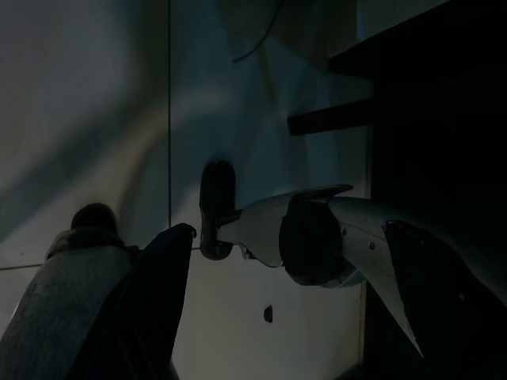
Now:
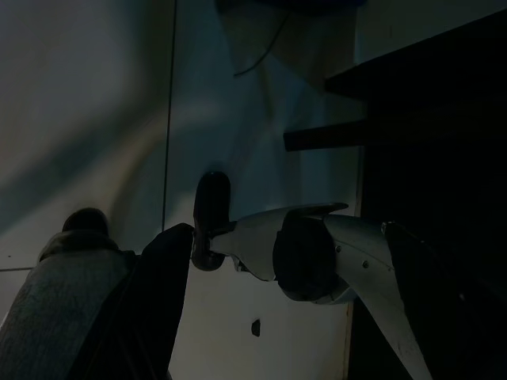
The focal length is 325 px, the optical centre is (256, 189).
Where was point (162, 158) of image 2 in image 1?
[165, 150]
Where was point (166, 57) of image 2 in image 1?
[163, 46]
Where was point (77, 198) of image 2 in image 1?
[83, 194]
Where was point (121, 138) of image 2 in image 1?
[123, 131]
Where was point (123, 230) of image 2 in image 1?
[131, 224]
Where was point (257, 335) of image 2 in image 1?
[270, 321]
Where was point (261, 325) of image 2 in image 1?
[274, 312]
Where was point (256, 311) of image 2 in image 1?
[267, 298]
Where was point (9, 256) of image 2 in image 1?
[22, 254]
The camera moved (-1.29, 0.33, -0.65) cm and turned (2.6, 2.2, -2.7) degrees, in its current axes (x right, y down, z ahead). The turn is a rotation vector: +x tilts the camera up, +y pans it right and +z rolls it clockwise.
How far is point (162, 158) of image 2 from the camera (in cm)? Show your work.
Same point in image 1: (165, 150)
Lens distortion: small
Without the rotation = (165, 150) rotated by (-2.6, -2.2, 2.7) degrees = (153, 160)
Disparity in x = 153 - 162 = -9 px, too small to triangulate
Estimated depth ~ 57.5 cm
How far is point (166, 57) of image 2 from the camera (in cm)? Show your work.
Same point in image 1: (163, 46)
Lens distortion: small
Without the rotation = (163, 46) rotated by (-2.6, -2.2, 2.7) degrees = (158, 57)
Disparity in x = 158 - 166 = -8 px, too small to triangulate
Estimated depth ~ 55.6 cm
